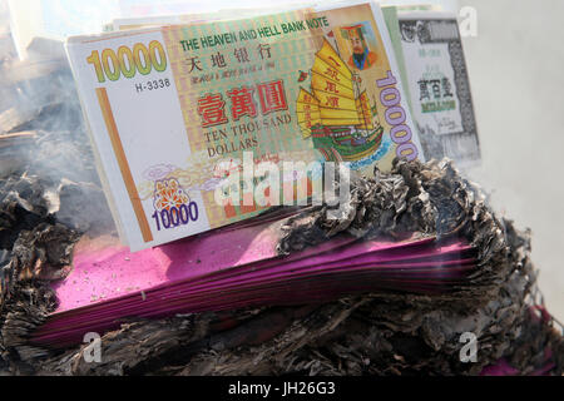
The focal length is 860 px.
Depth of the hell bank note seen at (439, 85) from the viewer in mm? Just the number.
399
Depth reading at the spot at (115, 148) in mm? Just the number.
314
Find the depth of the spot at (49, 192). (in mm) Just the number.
331
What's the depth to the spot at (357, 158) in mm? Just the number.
348
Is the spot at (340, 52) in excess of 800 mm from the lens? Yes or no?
no
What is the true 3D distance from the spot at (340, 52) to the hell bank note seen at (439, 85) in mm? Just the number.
70
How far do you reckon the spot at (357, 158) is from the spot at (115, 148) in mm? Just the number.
98
